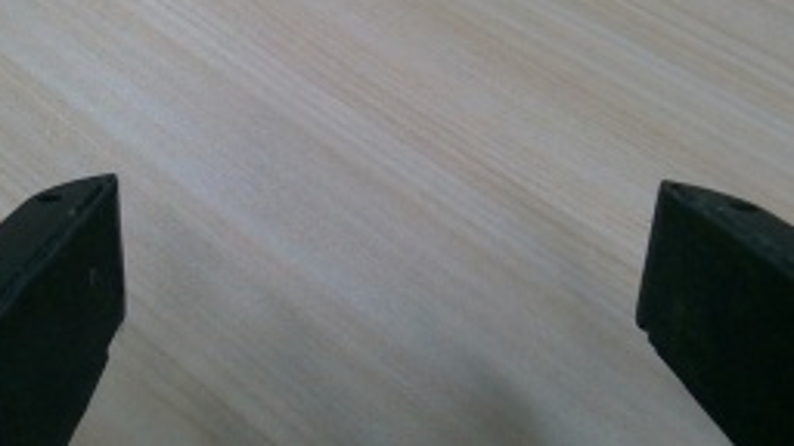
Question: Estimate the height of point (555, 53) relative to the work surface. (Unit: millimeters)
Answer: It's 0mm up.

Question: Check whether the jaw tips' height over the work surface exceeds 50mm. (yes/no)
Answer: no

